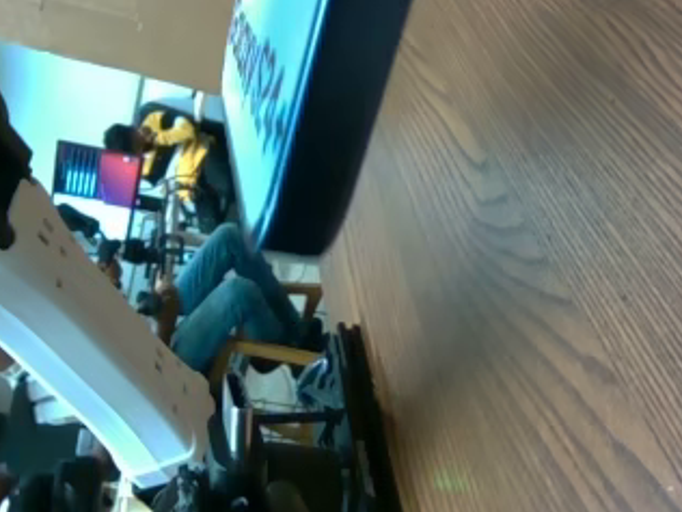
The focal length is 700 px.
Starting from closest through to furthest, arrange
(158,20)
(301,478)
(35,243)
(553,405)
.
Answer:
(35,243) < (553,405) < (301,478) < (158,20)

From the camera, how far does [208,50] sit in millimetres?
866

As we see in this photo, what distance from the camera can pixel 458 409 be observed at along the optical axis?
0.43 meters

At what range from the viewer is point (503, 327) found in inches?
15.84

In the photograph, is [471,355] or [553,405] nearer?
[553,405]

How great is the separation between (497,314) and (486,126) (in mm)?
131

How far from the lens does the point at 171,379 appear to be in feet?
1.31

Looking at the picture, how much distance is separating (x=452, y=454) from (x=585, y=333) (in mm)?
129

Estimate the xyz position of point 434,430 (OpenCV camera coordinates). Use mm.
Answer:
(57, 110, 450)

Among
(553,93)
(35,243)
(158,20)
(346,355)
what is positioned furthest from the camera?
(158,20)

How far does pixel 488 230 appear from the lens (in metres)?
0.44

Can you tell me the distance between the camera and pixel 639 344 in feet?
1.00

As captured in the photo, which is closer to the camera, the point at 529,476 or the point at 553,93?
the point at 529,476

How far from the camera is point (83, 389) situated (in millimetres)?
369

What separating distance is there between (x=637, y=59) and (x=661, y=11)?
0.072 ft

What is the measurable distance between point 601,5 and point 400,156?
0.795 feet

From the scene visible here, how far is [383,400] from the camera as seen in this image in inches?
21.07

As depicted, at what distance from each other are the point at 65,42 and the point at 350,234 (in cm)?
44.5

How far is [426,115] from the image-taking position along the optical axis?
565mm

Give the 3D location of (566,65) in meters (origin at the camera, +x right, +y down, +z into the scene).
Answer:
(0.120, -0.102, 0.394)

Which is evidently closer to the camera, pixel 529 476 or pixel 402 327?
pixel 529 476

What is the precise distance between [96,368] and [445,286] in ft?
0.76

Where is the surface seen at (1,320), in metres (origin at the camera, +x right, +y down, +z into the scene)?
(-0.167, 0.032, 0.326)
